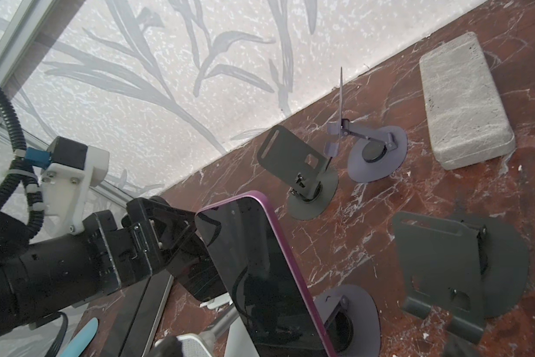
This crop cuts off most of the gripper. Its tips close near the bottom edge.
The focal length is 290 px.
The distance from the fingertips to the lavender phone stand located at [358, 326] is 0.190 metres.
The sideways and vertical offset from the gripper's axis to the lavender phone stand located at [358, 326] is 0.043 metres to the right and 0.139 metres down.
